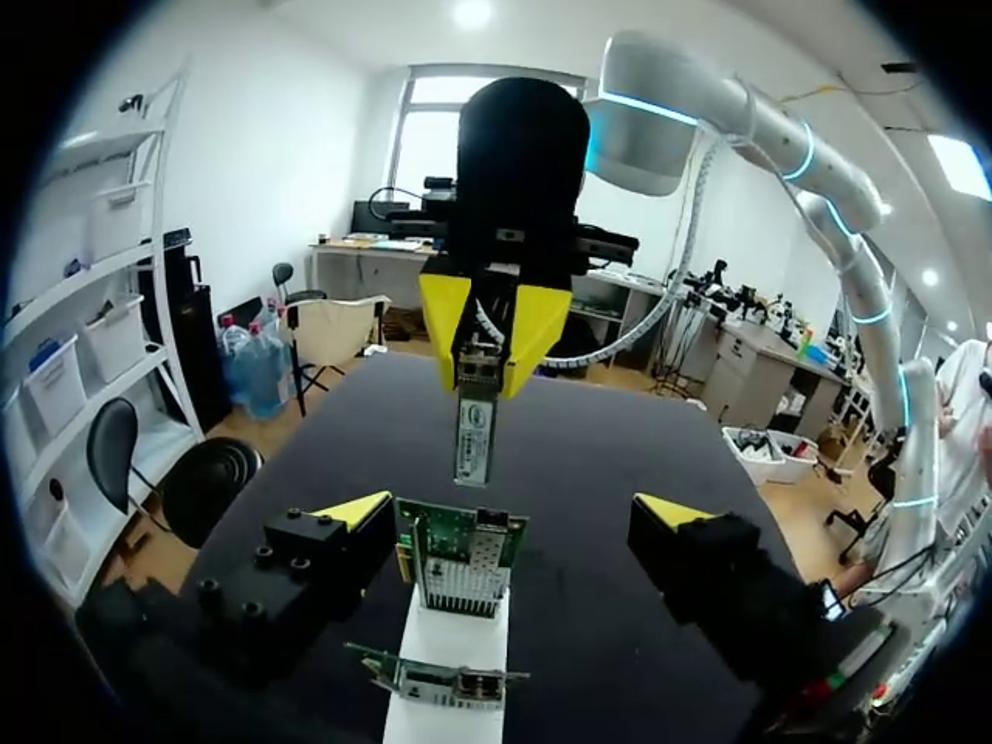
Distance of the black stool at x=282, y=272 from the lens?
Roughly 1.755 m.
